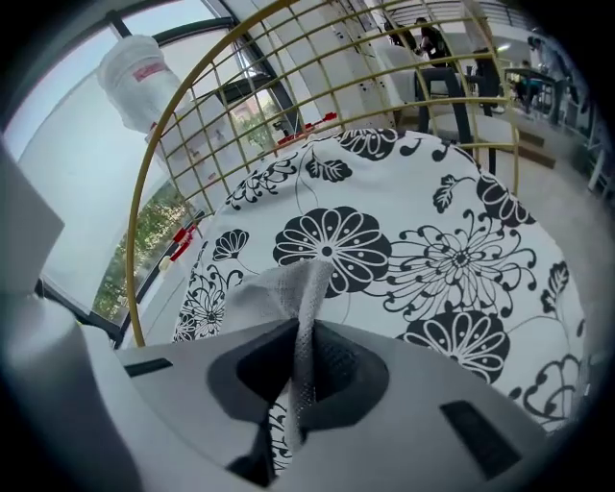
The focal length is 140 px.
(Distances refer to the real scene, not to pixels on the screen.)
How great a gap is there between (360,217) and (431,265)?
0.221ft

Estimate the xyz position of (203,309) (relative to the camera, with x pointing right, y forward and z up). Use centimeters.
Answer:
(-13.1, 16.0, -8.0)

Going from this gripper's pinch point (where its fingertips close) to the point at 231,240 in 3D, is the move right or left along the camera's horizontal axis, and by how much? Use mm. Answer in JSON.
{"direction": "left", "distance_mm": 85}

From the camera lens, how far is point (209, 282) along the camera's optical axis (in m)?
0.176

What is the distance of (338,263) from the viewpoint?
12.3 cm

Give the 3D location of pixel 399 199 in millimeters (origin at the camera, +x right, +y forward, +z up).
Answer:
(77, 101, 40)

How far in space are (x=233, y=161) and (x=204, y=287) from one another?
53.1 centimetres

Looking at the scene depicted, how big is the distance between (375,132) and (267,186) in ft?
0.364

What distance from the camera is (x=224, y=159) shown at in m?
0.470

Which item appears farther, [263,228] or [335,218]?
[263,228]

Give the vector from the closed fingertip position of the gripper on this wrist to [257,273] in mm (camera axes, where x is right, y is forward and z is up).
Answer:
(-45, 50, 26)

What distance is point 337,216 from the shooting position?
12.7cm

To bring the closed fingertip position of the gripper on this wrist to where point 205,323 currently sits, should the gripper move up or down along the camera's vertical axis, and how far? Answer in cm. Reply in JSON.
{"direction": "down", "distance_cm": 4.1}

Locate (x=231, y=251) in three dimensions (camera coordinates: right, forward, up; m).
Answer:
(-0.092, 0.174, -0.003)

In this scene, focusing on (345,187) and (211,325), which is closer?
(345,187)

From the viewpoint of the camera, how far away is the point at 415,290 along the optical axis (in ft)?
0.284

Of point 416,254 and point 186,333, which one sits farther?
point 186,333

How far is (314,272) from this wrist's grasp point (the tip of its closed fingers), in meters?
0.039

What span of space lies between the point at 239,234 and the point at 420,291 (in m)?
0.186

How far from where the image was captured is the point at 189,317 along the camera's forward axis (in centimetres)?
15.9

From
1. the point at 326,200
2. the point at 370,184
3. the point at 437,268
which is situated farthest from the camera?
the point at 326,200

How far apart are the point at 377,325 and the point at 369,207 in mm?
94

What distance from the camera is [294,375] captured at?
88 mm

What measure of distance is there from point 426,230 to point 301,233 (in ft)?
0.356

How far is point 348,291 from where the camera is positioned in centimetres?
11.3

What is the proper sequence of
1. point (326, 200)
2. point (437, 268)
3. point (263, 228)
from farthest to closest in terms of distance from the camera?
point (263, 228) > point (326, 200) > point (437, 268)

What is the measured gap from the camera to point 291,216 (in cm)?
14.4
